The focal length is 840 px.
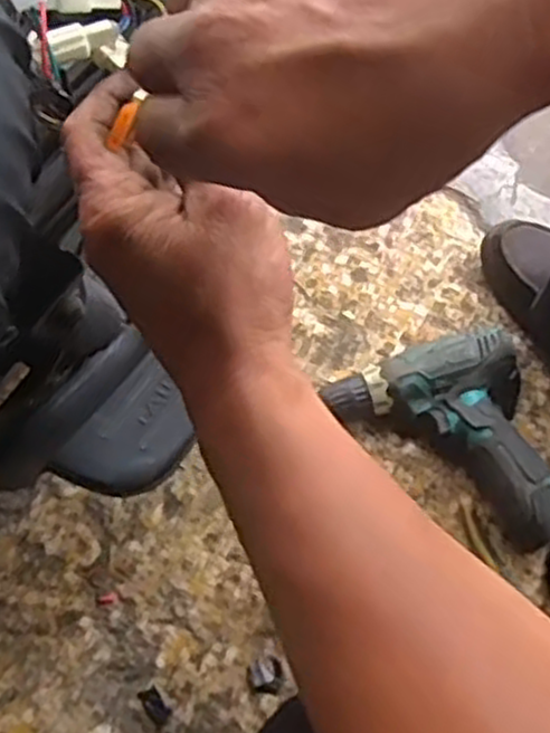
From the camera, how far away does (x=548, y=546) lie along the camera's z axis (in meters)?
0.750

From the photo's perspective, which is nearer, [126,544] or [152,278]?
[152,278]

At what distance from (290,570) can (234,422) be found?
5.0 centimetres

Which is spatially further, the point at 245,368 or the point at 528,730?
the point at 245,368

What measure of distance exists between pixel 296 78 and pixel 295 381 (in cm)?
12.9

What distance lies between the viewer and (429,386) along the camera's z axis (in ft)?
2.514

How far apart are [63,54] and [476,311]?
0.596 m

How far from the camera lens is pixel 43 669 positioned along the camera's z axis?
0.735 m

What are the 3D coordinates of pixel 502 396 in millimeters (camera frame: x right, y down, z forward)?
(211, 23, 794)

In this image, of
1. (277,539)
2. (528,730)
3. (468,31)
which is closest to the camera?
(468,31)

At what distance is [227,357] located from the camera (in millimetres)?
298

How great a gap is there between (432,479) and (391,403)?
0.076 metres

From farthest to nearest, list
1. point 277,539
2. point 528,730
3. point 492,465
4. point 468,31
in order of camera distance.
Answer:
point 492,465 > point 277,539 > point 528,730 > point 468,31

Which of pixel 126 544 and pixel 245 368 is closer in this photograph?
pixel 245 368

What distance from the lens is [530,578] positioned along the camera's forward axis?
0.740 m

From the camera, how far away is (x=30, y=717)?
0.720 meters

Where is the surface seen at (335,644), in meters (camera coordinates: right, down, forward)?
(0.018, 0.079, 0.272)

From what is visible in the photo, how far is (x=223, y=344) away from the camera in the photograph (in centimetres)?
29.8

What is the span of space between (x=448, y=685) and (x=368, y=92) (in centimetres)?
16.9

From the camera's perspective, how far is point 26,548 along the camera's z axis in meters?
0.770

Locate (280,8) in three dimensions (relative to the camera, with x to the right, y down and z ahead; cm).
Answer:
(0.1, -9.2, 20.3)

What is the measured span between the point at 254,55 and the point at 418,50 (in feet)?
0.136

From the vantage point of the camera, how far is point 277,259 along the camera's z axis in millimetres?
307
